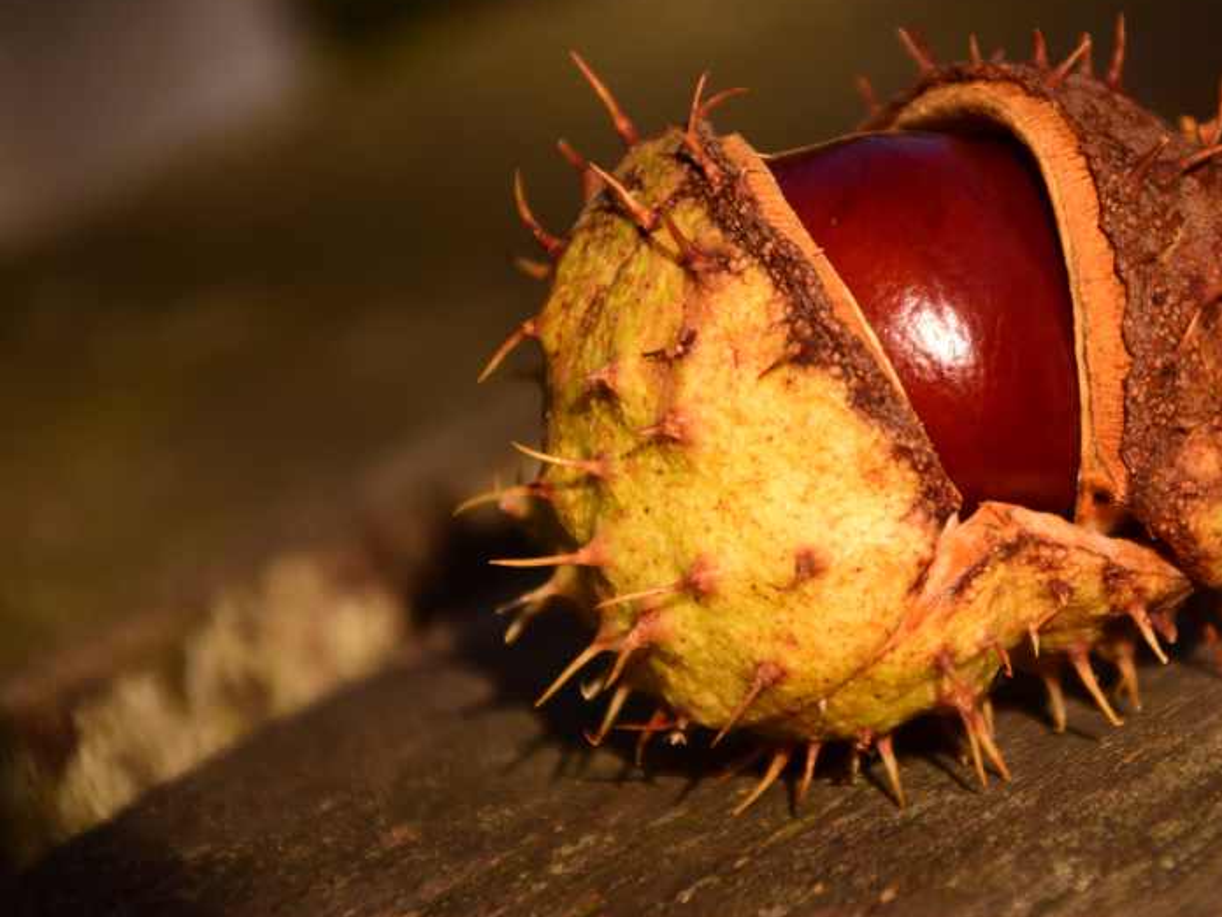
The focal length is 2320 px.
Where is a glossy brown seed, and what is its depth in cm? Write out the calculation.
Pixel: (959, 299)
Edges: (873, 134), (1066, 512)
Size in pixels = sqrt((1066 - 873)^2 + (512 - 134)^2) = 424 px
Actual size: about 2.9 cm
Depth = focal length * actual size / size in pixels = 2320 * 2.9 / 424 = 15.9 cm
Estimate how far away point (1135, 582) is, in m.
0.161
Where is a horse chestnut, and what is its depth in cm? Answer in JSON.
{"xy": [915, 408], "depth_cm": 15.8}
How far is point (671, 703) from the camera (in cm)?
16.1
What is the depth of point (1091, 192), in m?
0.161
